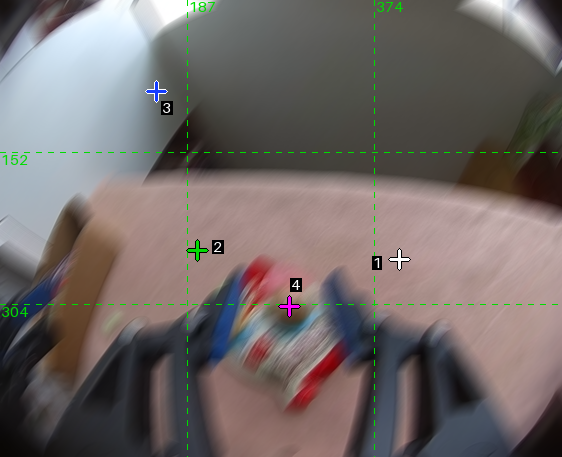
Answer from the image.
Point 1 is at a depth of 0.144 m.
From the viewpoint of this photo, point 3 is 0.466 m away.
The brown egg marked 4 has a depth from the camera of 0.128 m.
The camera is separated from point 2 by 0.192 m.
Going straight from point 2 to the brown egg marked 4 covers 0.109 m.
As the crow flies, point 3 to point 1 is 0.688 m.
